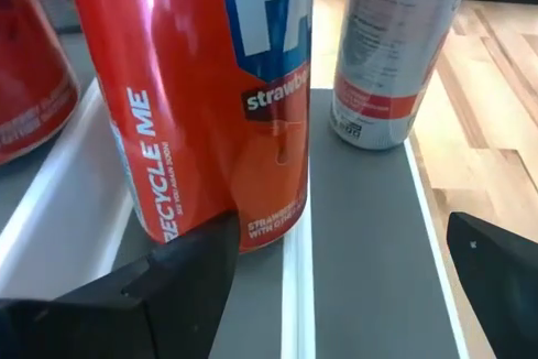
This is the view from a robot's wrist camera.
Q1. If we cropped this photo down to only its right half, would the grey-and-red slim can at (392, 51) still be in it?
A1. Yes

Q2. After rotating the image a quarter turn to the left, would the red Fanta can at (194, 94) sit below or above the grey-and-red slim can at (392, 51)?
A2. Below

